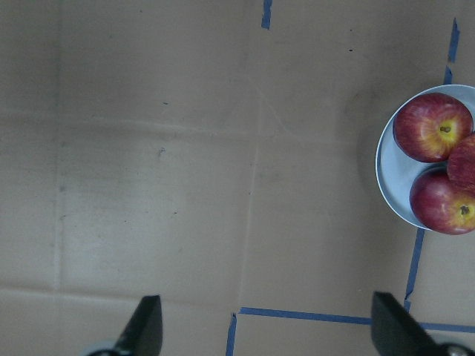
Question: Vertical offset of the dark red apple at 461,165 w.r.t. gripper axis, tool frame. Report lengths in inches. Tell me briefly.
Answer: Jog 2.0 inches up.

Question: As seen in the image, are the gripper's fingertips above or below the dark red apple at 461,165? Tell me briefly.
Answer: In the image, the gripper's fingertips are below the dark red apple at 461,165.

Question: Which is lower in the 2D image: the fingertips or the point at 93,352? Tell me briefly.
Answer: The point at 93,352 is lower in the 2D image.

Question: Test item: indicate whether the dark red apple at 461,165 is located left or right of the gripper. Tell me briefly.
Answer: The answer is right.

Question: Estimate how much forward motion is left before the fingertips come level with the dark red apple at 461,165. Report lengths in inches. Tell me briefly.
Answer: The dark red apple at 461,165 is 8.1 inches ahead.

